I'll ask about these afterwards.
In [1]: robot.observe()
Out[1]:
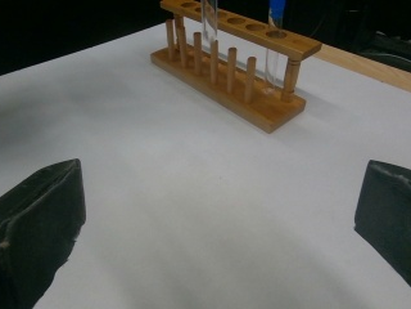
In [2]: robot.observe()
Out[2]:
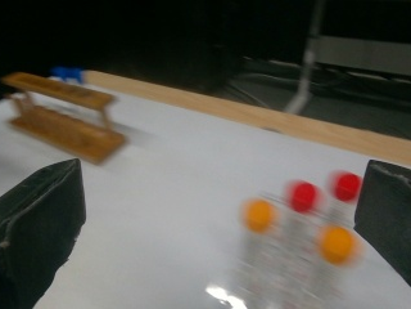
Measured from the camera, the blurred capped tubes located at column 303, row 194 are 18.3 cm away.
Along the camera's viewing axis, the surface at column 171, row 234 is 31.2 cm out.
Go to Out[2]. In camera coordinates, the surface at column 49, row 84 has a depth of 43.8 cm.
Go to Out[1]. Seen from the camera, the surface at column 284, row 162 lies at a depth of 29.0 cm.
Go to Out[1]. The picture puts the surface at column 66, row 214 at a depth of 7.5 cm.
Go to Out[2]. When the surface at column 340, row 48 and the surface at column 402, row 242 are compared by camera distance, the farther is the surface at column 340, row 48.
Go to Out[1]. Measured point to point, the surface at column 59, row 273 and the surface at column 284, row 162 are 22.5 cm apart.
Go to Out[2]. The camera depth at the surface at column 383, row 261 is 28.1 cm.
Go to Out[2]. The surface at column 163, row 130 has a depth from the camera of 47.6 cm.
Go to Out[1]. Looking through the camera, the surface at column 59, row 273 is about 20.7 cm away.
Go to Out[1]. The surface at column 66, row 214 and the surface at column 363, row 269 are 21.8 cm apart.
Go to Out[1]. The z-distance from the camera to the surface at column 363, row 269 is 21.2 cm.
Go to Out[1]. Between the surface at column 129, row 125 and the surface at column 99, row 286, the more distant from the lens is the surface at column 129, row 125.
